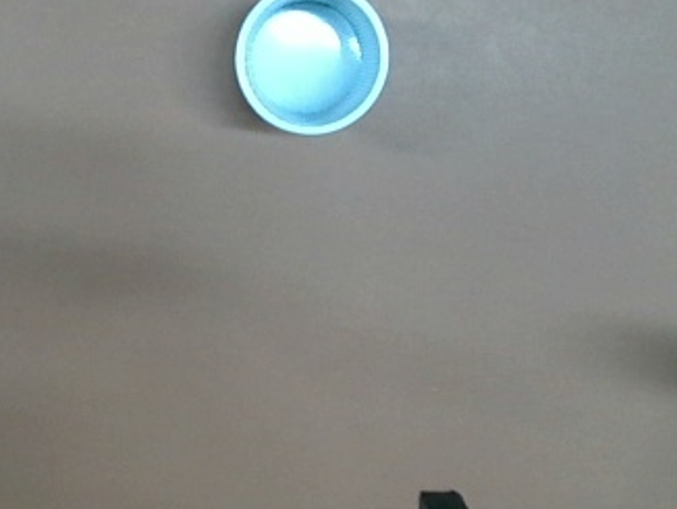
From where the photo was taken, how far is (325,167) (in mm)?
581

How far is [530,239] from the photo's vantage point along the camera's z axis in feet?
1.996

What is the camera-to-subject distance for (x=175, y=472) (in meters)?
0.624

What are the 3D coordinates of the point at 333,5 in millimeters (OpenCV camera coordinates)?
(-4, -167, 535)

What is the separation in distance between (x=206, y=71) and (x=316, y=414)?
27.1cm

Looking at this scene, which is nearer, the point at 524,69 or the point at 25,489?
the point at 524,69

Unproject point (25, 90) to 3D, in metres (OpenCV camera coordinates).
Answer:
(-0.222, -0.117, 0.546)

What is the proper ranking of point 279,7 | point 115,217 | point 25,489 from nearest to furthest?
point 279,7 → point 115,217 → point 25,489

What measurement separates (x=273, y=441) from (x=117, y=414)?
4.79 inches

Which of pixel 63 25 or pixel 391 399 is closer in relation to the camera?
pixel 63 25

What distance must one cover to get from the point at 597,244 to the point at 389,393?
0.188m

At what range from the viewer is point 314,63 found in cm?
55.3

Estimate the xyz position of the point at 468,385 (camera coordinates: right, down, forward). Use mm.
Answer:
(96, 98, 630)

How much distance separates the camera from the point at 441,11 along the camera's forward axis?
563 mm

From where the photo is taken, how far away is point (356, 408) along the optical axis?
24.65 inches

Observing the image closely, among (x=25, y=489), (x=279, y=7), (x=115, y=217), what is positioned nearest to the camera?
(x=279, y=7)

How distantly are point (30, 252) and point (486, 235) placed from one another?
13.23 inches

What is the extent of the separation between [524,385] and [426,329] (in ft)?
0.287

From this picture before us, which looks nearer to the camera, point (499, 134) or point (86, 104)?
point (86, 104)

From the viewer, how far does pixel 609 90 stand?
589 millimetres

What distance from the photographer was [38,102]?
0.549 metres

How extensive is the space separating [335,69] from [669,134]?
0.244 metres

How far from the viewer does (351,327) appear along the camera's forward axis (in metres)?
0.611
